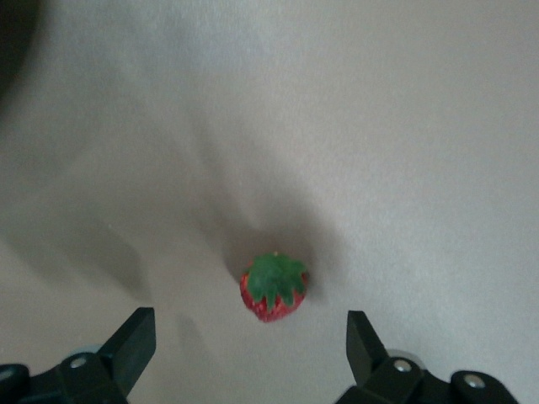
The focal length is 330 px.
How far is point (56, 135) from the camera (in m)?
0.15
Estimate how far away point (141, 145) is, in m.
0.15
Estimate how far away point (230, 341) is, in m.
0.18
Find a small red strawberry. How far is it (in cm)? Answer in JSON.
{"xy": [274, 281], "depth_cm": 14.3}
